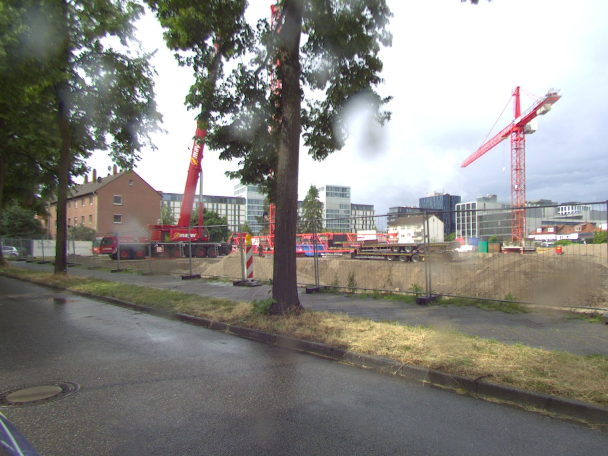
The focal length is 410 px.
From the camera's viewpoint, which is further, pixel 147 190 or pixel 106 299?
pixel 147 190

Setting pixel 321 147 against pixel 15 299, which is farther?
pixel 15 299

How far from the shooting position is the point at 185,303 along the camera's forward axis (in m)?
9.71

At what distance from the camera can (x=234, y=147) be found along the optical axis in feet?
30.0

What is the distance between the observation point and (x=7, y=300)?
1210 centimetres

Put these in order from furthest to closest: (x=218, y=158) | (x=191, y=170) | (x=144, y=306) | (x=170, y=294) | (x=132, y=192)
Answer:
(x=132, y=192), (x=191, y=170), (x=170, y=294), (x=144, y=306), (x=218, y=158)

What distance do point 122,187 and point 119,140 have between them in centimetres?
4849

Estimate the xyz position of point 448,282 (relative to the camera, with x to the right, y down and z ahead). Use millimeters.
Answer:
(11770, 4275, 32355)

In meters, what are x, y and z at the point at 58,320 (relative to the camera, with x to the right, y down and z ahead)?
(-4.94, 1.82, 8.64)

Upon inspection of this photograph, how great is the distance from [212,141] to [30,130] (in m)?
21.0

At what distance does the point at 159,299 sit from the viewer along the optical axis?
10408 mm

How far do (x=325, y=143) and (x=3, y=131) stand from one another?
25.6m

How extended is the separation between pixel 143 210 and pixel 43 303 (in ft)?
192

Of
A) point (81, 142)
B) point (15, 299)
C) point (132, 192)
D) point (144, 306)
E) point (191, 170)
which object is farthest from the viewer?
point (132, 192)

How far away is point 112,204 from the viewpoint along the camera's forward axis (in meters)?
63.3

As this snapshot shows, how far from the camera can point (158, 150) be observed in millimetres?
18987

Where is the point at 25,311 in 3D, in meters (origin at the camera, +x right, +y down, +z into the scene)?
(-6.35, 1.87, 9.85)

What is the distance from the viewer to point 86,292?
498 inches

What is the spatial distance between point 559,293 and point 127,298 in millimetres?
25693

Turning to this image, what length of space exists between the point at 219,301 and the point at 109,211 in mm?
59705

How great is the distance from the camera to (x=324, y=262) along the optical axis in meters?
11.1

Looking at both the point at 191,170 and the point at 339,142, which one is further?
the point at 191,170

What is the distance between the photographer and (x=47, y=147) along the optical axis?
24229 millimetres
